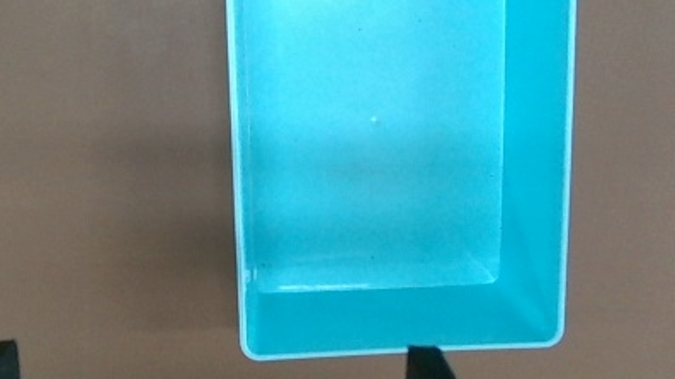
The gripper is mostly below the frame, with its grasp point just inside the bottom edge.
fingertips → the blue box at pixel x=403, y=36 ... 42.9 centimeters
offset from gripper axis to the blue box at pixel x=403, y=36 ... right: 13.3 centimeters, up: 8.7 centimeters
